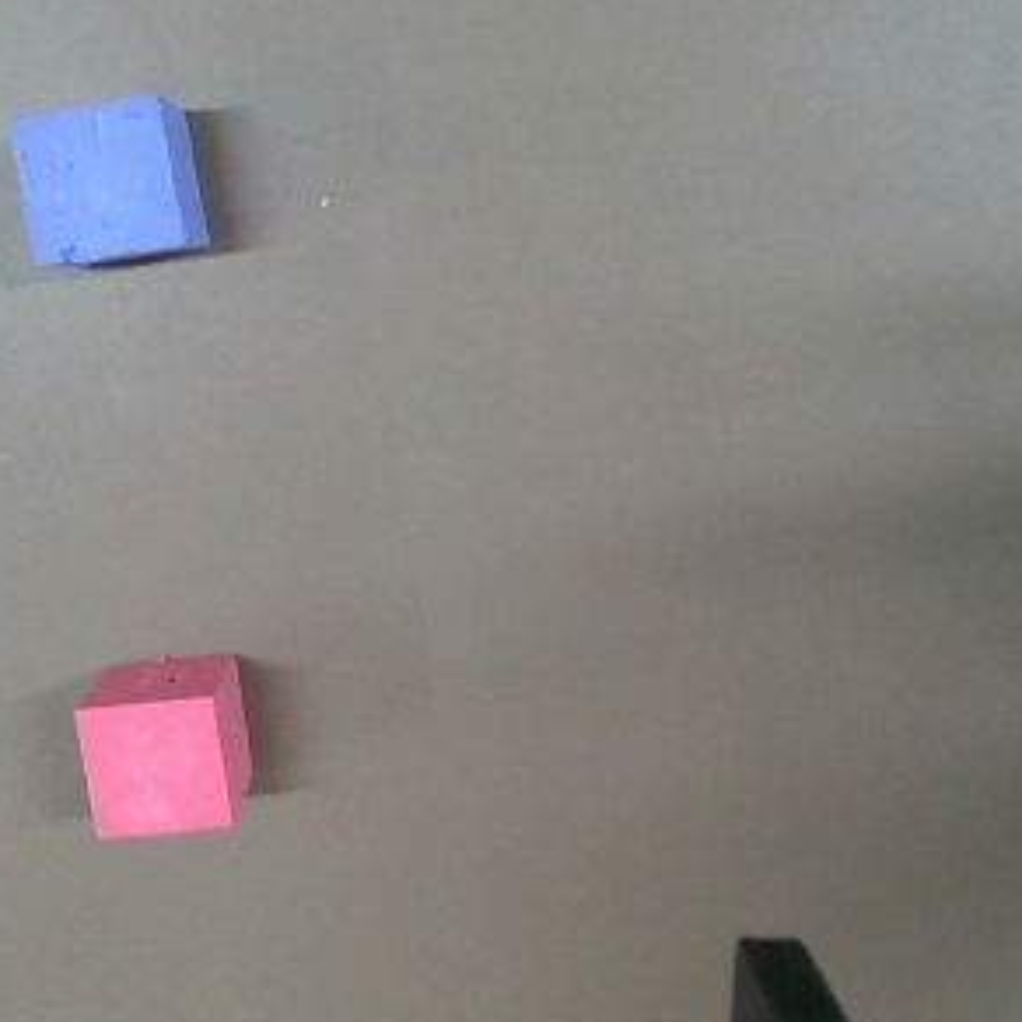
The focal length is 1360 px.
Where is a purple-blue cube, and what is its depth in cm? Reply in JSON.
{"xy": [110, 183], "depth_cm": 53.0}
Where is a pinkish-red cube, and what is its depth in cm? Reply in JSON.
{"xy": [162, 750], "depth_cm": 57.3}
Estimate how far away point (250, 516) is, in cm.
61.3
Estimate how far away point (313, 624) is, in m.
0.622
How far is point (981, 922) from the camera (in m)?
0.643
